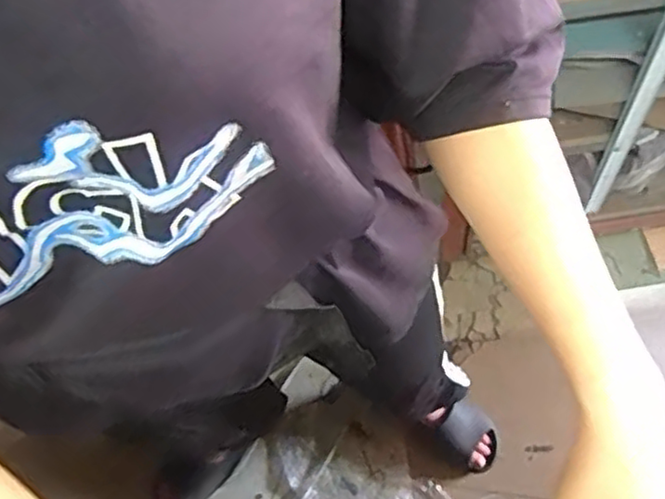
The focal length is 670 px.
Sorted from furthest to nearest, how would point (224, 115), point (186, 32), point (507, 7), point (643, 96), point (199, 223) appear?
point (643, 96) > point (507, 7) > point (199, 223) > point (224, 115) > point (186, 32)

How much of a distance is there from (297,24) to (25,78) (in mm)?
80

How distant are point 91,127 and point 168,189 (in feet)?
0.107

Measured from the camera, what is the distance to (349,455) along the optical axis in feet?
4.577

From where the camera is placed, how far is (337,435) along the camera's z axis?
1.416 m

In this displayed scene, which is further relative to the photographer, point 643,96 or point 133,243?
point 643,96

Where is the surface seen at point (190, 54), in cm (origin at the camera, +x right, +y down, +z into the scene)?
(-3.8, -5.6, 20.0)

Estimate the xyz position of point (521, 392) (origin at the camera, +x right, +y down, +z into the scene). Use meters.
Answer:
(0.407, 0.307, 1.389)

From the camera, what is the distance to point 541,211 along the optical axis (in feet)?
1.091

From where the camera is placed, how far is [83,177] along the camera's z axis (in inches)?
9.40

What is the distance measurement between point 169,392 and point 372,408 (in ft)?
3.309

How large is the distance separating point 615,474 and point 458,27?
0.220 meters

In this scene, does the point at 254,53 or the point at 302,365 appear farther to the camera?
the point at 302,365

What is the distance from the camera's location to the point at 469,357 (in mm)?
1433

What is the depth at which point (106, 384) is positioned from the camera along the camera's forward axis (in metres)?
0.437

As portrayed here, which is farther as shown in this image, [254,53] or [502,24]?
[502,24]

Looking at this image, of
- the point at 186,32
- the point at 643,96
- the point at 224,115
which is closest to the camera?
the point at 186,32

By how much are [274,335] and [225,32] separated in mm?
260

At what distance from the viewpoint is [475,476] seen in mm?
1310

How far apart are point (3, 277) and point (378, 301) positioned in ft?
0.875

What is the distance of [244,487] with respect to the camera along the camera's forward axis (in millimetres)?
1420

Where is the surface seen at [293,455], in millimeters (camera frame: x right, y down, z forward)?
(-67, 418, 1407)

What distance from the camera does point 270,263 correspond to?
1.051ft
